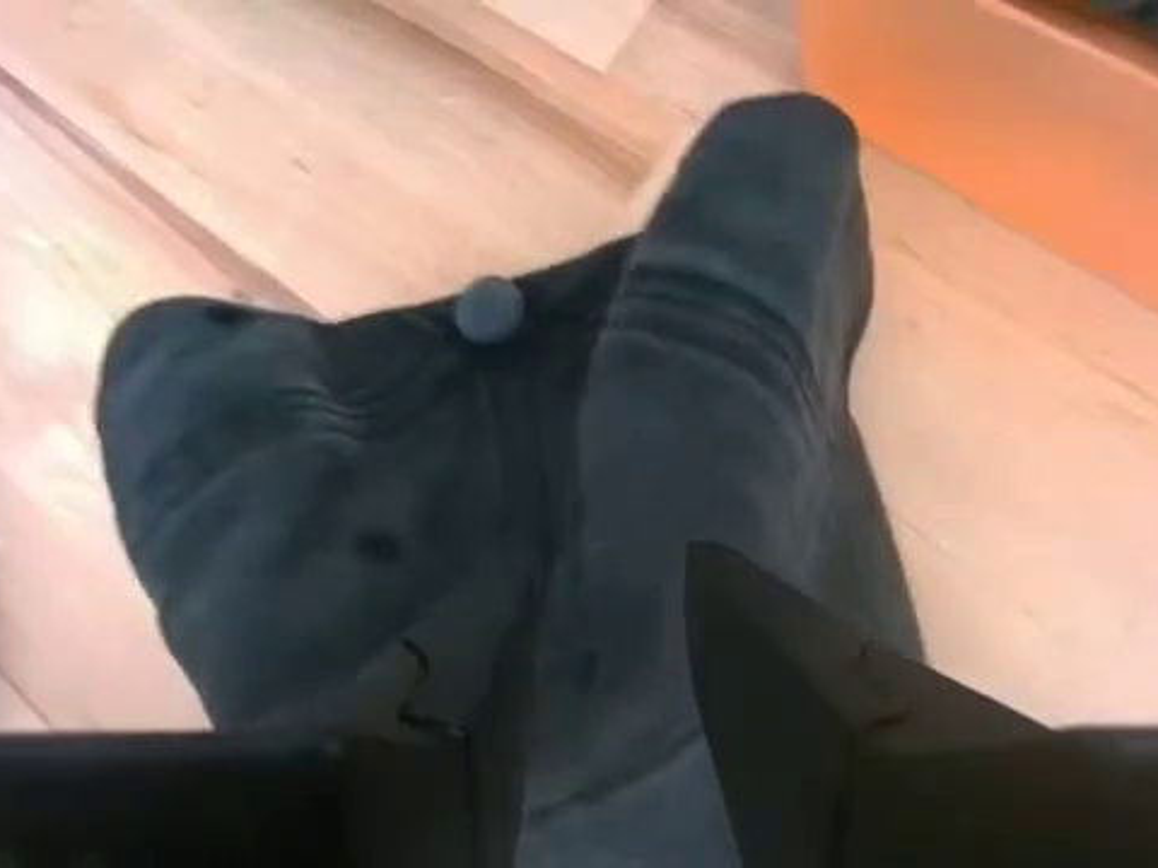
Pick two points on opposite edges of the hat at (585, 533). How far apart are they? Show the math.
Actual span ~ 14.3 cm
Edges: (187, 670), (860, 439)
Span in the image = sqrt((860 - 187)**2 + (670 - 439)**2) = 712 px
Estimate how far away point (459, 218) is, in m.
0.206
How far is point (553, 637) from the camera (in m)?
0.124
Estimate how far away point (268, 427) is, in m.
0.161
